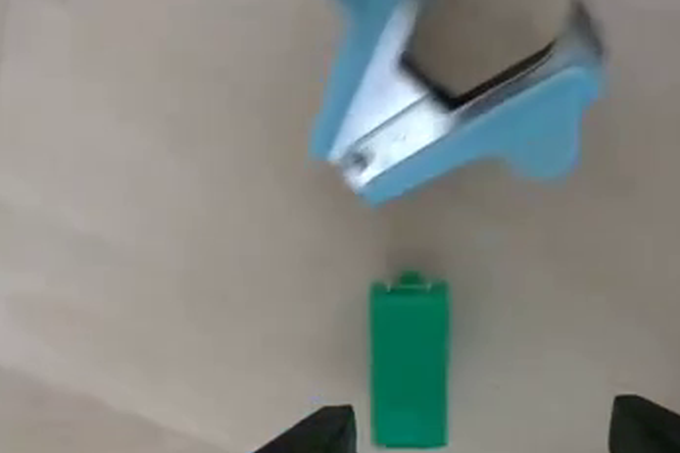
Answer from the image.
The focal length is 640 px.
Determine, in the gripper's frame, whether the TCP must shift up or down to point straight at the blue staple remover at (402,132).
Move the gripper up.
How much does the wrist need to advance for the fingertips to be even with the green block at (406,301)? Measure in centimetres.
3 cm from the fingertips.
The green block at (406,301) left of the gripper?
yes
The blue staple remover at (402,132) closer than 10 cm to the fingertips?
yes
